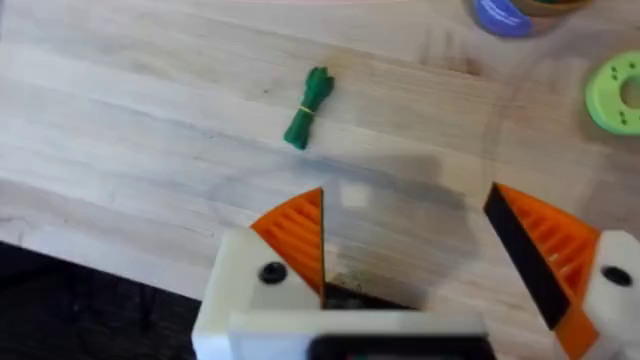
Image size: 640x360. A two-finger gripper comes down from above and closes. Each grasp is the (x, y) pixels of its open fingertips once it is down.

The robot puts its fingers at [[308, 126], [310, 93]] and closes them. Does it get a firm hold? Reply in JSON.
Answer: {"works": false, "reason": "too_narrow"}

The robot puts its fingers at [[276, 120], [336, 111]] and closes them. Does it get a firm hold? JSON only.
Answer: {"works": true}

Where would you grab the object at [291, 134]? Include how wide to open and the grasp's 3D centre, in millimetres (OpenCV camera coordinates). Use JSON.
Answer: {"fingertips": [[294, 103], [324, 116]], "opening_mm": 40, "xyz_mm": [-10, -91, 448]}

